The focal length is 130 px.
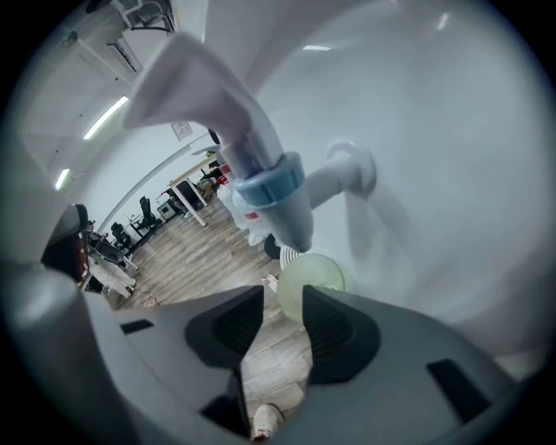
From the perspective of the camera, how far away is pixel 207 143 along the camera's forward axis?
342.1cm

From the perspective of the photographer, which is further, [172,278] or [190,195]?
[190,195]

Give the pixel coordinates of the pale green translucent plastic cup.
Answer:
(312,281)

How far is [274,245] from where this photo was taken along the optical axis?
1037 mm

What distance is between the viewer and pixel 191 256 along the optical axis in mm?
1369

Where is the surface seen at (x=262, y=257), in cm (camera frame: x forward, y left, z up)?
(103.1, 15.3, -29.2)

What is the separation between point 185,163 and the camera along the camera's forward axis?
3300 millimetres

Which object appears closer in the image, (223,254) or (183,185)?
(223,254)

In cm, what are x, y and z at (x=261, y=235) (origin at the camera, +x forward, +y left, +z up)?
(116.7, 17.8, -13.0)

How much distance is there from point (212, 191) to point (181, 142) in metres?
2.022

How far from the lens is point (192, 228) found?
78.87 inches

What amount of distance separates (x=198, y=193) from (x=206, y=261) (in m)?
1.781

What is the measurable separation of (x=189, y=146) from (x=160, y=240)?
2877 mm

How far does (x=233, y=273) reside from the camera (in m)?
1.002

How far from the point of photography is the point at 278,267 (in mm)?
919

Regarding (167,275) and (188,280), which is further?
(167,275)

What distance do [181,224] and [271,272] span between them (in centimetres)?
254.9

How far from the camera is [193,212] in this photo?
163.8 cm
